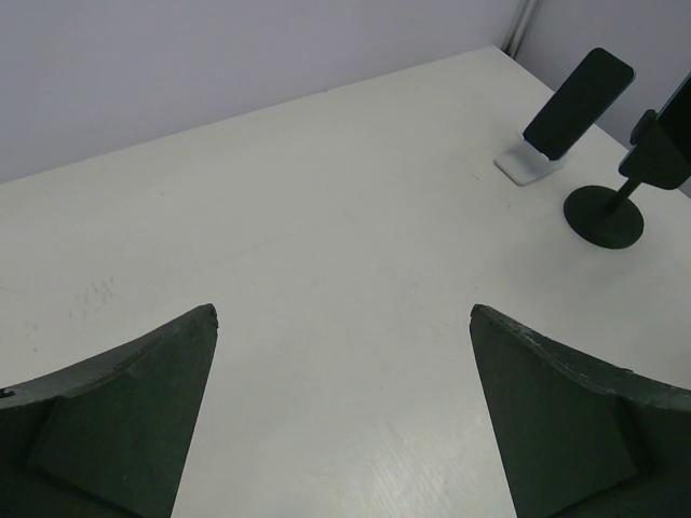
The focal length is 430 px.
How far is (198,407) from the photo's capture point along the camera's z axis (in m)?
0.131

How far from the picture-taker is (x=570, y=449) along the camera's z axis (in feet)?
0.271

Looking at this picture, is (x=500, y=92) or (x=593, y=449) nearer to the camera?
(x=593, y=449)

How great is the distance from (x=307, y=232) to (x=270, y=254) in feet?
0.191

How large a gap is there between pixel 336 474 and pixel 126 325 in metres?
0.283

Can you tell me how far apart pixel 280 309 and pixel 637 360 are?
16.96 inches

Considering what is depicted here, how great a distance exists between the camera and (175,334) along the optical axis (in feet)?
0.374

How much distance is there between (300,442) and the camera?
42.2cm

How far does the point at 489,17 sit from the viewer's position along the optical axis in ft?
2.649

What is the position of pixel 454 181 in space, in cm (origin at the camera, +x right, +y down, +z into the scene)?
(16.0, -12.7, 64.0)

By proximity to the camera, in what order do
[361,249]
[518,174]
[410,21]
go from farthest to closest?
[410,21] → [518,174] → [361,249]

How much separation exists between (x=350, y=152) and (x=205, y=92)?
0.769 feet

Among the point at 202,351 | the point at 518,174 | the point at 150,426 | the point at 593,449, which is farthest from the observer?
the point at 518,174

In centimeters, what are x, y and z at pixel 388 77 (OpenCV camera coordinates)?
(7.3, -34.7, 77.5)

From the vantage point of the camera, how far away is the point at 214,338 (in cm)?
14.8

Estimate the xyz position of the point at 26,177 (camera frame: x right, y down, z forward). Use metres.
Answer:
(-0.450, -0.124, 0.586)

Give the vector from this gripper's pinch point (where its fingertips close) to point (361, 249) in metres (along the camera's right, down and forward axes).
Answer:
(0.018, -0.038, 0.408)

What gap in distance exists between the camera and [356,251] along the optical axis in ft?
1.824

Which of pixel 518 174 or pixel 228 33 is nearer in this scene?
pixel 228 33

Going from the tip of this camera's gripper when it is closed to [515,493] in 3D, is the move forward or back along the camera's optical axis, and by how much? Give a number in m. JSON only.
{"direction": "back", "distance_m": 0.039}

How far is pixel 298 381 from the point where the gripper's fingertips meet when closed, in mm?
330

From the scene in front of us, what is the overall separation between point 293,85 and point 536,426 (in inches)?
27.75

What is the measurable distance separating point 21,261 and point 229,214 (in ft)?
0.836

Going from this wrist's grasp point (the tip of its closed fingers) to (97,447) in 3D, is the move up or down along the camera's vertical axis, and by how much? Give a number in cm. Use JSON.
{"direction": "down", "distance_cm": 1.7}

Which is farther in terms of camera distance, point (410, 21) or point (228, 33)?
point (410, 21)

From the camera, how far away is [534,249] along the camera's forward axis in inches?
22.86

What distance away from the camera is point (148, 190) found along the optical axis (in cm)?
58.7
